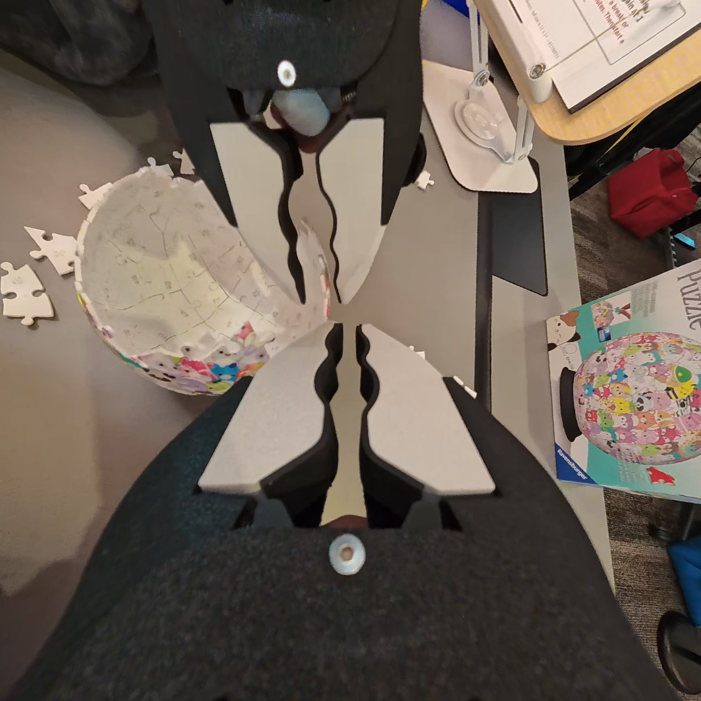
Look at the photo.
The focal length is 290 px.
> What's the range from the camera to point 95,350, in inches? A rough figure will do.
8 inches.
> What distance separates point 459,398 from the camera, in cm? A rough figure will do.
9 centimetres.
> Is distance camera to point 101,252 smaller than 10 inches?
Yes.
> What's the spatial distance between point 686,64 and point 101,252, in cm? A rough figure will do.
42 centimetres.
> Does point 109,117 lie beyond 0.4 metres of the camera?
No.
